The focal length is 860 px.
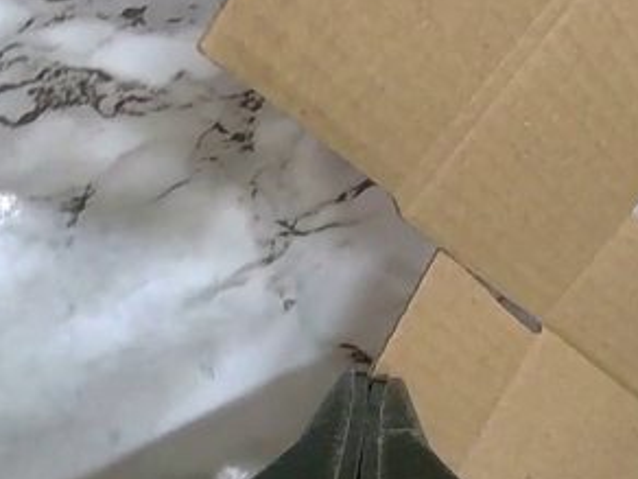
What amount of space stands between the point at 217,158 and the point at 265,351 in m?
0.037

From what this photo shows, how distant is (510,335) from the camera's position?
17.0 cm

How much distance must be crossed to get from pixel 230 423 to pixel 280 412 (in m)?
0.011

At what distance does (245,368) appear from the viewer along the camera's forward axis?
16.2 centimetres

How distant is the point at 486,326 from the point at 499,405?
19 mm

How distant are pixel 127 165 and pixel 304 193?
0.036 m

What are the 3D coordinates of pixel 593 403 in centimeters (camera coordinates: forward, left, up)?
(18.3, -6.1, -3.6)

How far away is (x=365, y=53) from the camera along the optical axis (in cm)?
12.5

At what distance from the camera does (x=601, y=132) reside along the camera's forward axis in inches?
5.99

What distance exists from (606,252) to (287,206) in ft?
0.214

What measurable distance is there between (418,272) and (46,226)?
8.0cm

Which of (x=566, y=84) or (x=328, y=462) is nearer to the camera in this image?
(x=328, y=462)

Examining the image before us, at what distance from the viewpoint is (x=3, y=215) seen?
14.1cm

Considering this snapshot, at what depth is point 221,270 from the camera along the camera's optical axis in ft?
0.528

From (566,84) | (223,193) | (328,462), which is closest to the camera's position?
(328,462)

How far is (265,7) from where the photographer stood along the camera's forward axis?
0.382 ft

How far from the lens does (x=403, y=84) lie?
130 mm

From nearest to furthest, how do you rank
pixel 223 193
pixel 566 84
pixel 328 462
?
pixel 328 462 < pixel 566 84 < pixel 223 193

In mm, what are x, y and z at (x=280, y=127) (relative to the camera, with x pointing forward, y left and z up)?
(172, 7, 22)

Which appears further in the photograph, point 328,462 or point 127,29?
point 127,29

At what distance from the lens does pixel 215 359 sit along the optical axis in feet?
0.519

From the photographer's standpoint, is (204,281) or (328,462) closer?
(328,462)

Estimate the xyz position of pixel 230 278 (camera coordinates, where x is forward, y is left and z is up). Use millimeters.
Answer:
(162, 16, -8)
